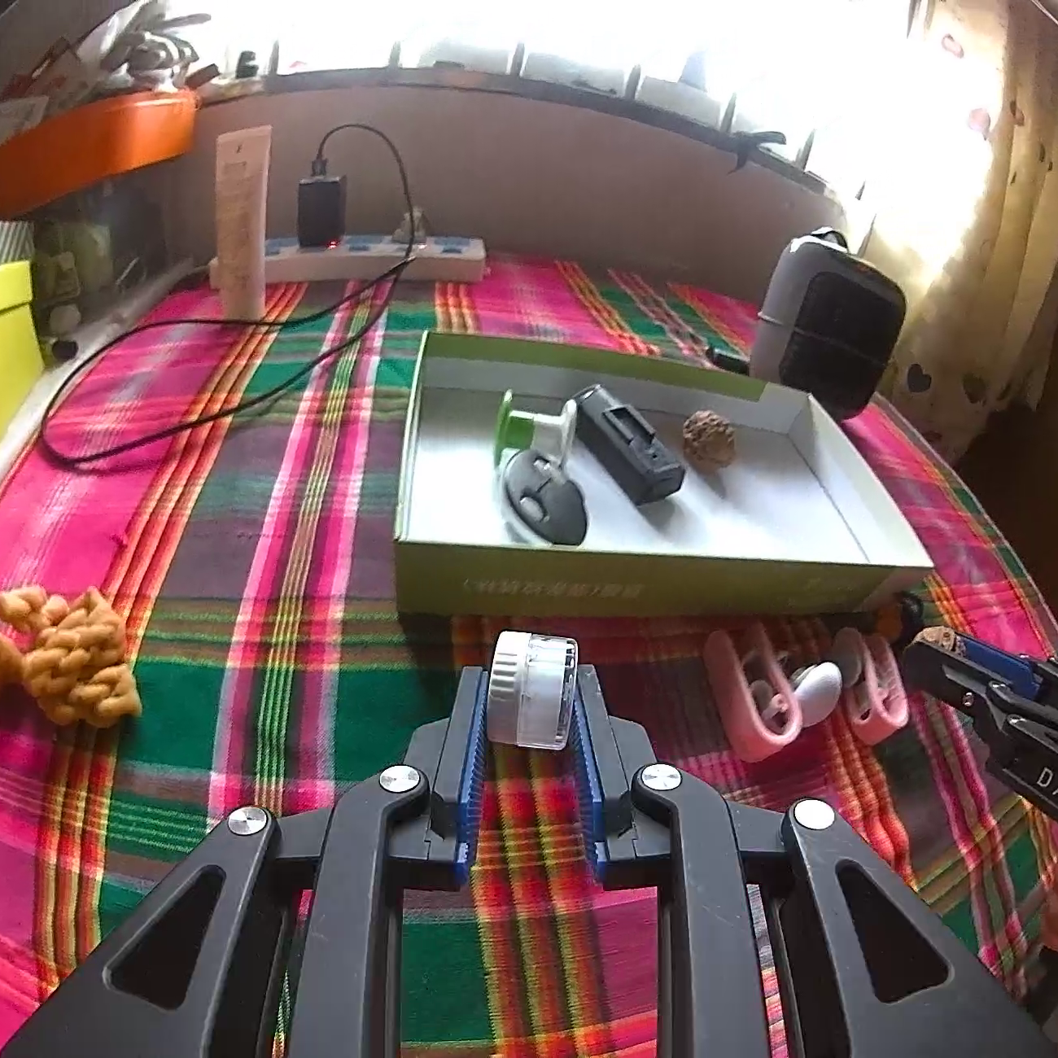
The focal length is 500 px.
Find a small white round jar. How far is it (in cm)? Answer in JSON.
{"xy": [533, 690], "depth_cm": 10.6}
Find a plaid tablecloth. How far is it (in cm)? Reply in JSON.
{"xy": [267, 652], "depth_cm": 14.4}
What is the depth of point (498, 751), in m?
0.139
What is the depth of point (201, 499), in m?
0.181
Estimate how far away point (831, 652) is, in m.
0.181
